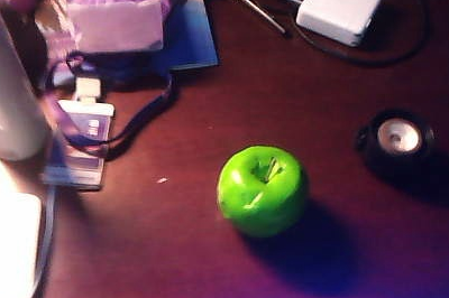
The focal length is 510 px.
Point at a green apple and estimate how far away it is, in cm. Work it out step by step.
Pixel: (262, 191)
Edge pixels: (217, 191), (307, 191)
Apparent size = 307 − 217 = 90 px
Real size ≈ 7.8 cm
Distance from the camera = focal length × real size ÷ apparent size = 510 × 7.8 ÷ 90 = 44.2 cm
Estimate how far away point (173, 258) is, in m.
0.475
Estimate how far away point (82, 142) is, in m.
0.531
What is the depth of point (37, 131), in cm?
52.1
